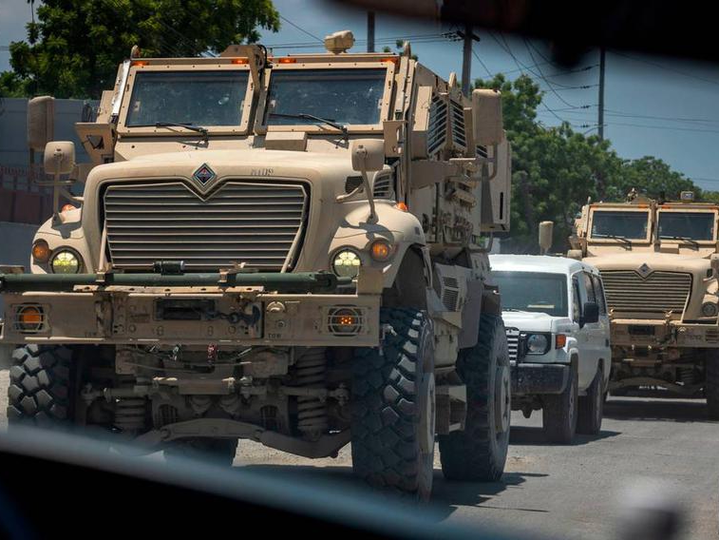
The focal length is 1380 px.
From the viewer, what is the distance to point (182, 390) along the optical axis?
309 inches

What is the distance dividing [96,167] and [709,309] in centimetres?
1237

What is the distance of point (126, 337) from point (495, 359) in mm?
3866

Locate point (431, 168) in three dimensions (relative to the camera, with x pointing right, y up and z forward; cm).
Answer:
(50, 70, 955)

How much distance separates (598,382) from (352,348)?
845 cm

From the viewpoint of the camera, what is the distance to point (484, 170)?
11691 millimetres

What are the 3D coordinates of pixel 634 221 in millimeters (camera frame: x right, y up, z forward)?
(4271, 744, 21312)

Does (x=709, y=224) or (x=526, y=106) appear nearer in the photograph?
(x=709, y=224)

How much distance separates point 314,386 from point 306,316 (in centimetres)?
61

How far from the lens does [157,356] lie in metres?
7.99

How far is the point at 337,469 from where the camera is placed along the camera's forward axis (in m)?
10.8

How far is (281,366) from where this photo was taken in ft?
25.6

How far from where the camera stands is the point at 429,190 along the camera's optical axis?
1004 cm

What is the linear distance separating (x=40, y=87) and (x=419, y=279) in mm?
29068

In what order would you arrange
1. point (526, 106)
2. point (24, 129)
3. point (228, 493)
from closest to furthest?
point (228, 493)
point (24, 129)
point (526, 106)

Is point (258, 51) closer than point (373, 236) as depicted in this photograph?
No

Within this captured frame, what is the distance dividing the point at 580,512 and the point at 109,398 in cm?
324

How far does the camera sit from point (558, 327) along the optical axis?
1435 cm

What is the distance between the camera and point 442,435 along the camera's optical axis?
421 inches

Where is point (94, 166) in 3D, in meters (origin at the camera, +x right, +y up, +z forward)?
(-1.84, 0.71, 9.54)

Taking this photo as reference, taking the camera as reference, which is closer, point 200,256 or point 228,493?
point 228,493

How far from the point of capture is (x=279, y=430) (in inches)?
319

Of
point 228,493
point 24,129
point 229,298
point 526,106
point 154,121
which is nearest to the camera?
point 228,493
